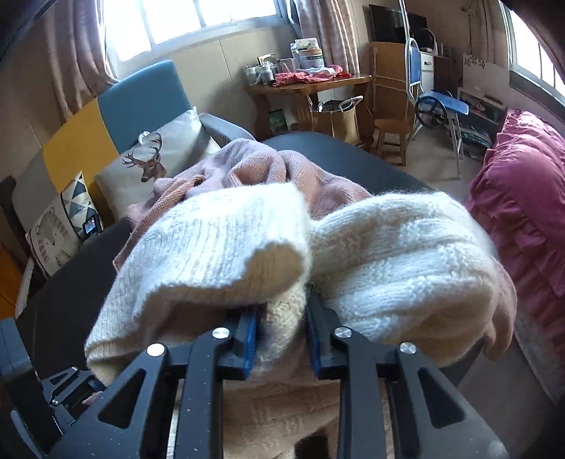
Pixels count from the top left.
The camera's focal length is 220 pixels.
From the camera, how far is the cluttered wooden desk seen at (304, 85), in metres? 0.759 metres
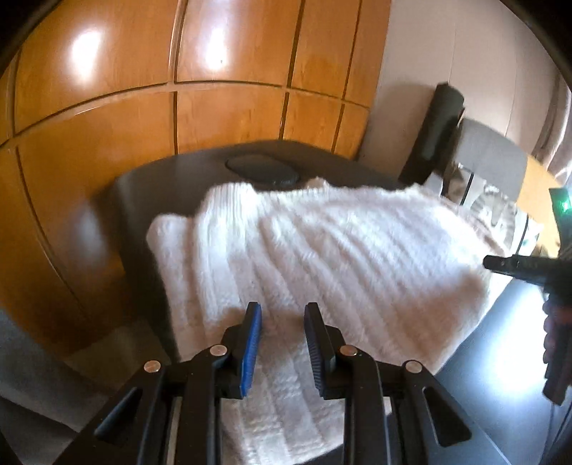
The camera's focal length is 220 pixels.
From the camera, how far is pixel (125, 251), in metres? 0.193 metres
